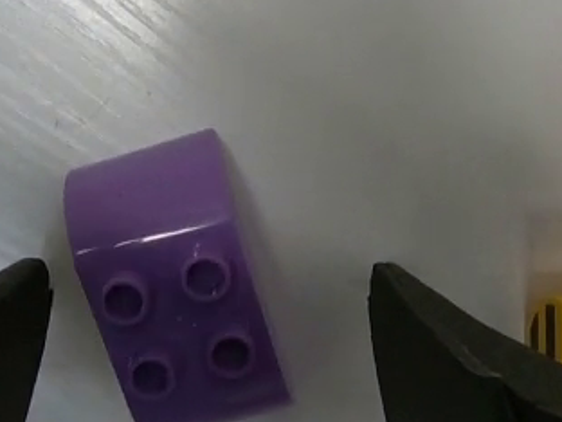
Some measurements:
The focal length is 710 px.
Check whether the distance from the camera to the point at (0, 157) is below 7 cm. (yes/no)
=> no
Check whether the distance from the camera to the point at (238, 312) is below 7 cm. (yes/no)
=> no
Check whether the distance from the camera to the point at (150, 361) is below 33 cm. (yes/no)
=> yes
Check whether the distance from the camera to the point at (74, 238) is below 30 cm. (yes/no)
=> yes
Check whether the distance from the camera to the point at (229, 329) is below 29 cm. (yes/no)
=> yes
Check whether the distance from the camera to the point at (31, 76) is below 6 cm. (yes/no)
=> no
